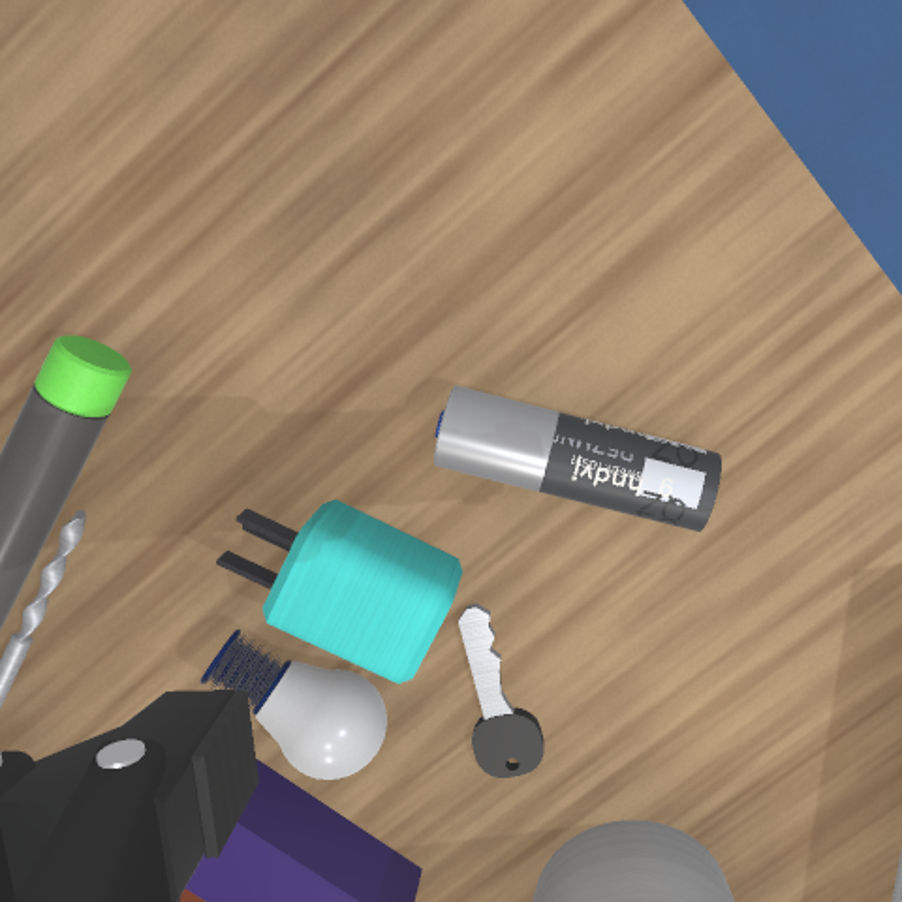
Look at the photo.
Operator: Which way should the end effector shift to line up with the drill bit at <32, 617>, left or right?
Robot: Left
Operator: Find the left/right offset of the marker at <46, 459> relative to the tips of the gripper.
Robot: 13.2 cm to the left
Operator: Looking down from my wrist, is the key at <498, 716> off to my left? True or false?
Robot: True
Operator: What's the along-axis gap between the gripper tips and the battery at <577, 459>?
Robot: 11.8 cm
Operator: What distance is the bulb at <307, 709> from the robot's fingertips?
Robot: 14.9 cm
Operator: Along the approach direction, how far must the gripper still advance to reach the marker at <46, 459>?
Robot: 12.1 cm
